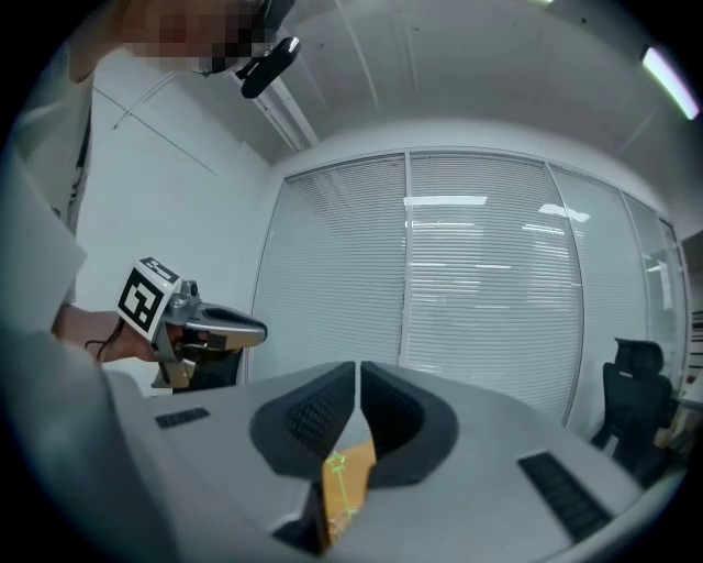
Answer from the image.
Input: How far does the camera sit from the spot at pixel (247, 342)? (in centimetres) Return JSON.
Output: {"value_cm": 19.3}
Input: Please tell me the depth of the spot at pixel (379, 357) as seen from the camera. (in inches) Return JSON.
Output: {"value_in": 31.7}
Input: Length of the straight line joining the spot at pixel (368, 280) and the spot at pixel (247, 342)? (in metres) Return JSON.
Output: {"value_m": 0.747}
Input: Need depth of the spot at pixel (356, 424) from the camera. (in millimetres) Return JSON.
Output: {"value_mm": 761}
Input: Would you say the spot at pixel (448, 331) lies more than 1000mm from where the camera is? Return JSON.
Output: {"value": false}
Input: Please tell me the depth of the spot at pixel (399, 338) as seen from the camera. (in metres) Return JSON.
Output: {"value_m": 0.797}
